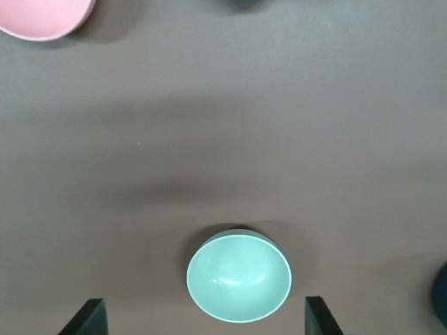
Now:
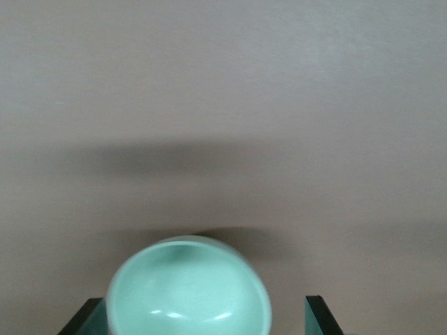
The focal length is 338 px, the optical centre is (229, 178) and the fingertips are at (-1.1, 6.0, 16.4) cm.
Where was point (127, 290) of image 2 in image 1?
[194, 269]
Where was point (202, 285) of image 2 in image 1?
[243, 261]
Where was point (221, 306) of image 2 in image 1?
[257, 273]
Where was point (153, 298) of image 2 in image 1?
[211, 271]
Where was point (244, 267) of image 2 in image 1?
[270, 246]
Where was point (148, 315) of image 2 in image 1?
[208, 283]
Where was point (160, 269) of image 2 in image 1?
[214, 252]
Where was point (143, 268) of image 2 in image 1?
[203, 254]
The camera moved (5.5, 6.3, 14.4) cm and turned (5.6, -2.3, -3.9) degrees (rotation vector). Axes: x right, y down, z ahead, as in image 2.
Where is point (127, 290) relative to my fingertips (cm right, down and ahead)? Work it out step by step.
Match in image 1: (194, 269)
Lens distortion: small
Corrected for the turn = (194, 269) rotated by (-5.6, 2.3, 3.9) degrees = (199, 303)
Shift in x = 199 - 127 = 72 px
Pixels from centre = 199 - 229 = -30 px
Depth = (focal length × move right - pixels from centre × move ahead) / shift = (338 × 5.5 - (-30) × 14.4) / 72 = (1859 - (-432)) / 72 = 2291 / 72 = 31.8 cm
Right of the camera = (x - centre x) × depth / focal length = (127 - 229) × 31.8 / 338 = -9.6 cm
Down from the camera = (y - centre y) × depth / focal length = (290 - 178) × 31.8 / 338 = 10.5 cm
From the fingertips = (right, down, depth) - fingertips = (-9.6, 10.5, 31.8) - (-1.1, 6.0, 16.4) = (-8.5, 4.5, 15.4) cm
Between the fingers? no
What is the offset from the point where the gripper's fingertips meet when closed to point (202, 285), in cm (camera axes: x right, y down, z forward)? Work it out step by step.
Match in image 1: (243, 261)
Lens distortion: small
Corrected for the turn = (243, 261) rotated by (-5.6, 2.3, 3.9) degrees = (250, 298)
Shift in x = 250 - 202 = 48 px
Pixels from centre = 250 - 229 = 21 px
Depth = (focal length × move right - pixels from centre × move ahead) / shift = (338 × 5.5 - 21 × 14.4) / 48 = (1859 - 302.4) / 48 = 1556.6 / 48 = 32.4 cm
Right of the camera = (x - centre x) × depth / focal length = (202 - 229) × 32.4 / 338 = -2.6 cm
Down from the camera = (y - centre y) × depth / focal length = (285 - 178) × 32.4 / 338 = 10.3 cm
From the fingertips = (right, down, depth) - fingertips = (-2.6, 10.3, 32.4) - (-1.1, 6.0, 16.4) = (-1.5, 4.3, 16.0) cm
Between the fingers? no
